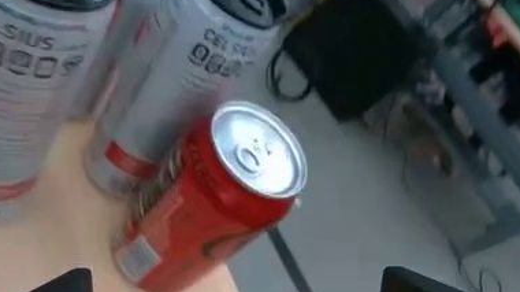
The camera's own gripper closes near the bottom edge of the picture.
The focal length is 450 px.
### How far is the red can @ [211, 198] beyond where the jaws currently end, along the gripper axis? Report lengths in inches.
Roughly 3.6 in.

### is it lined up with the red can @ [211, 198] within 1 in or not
yes

